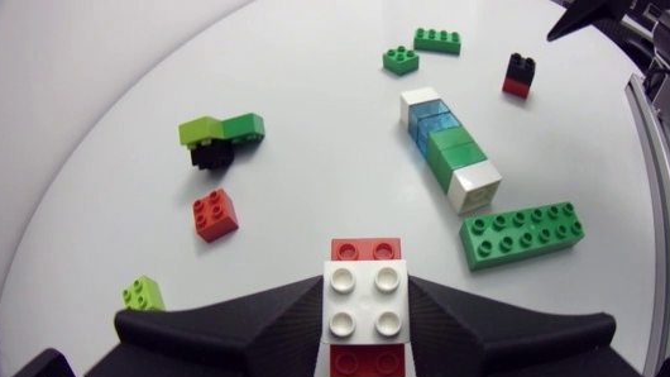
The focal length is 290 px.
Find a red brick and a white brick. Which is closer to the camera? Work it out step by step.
Red brick: at (365, 248), depth ≈ 12.5 cm
White brick: at (367, 310), depth ≈ 9.6 cm
Compare the depths: 9.6 < 12.5
Closer: white brick
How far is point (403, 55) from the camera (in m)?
0.300
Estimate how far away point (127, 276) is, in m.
0.200
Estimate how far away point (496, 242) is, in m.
0.172
